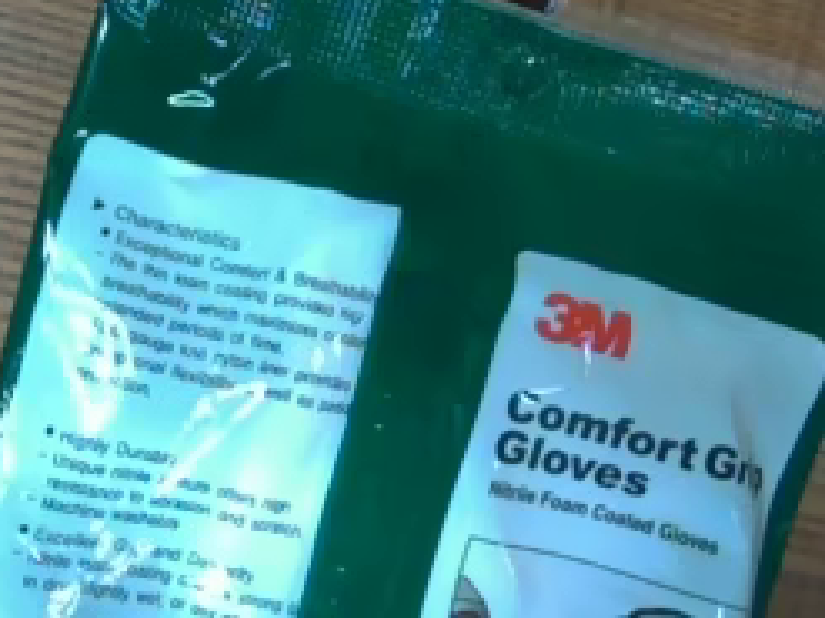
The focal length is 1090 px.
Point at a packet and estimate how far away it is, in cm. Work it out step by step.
Pixel: (442, 295)
Opposite edges: (8, 340), (770, 588)
Size in pixels = √((770 - 8)² + (588 - 340)²) = 801 px
Physical size ≈ 13.4 cm
Distance from the camera = focal length × physical size / size in pixels = 1090 × 13.4 / 801 = 18.2 cm
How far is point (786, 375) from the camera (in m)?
0.183
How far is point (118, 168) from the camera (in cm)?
16.7
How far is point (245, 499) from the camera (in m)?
0.168
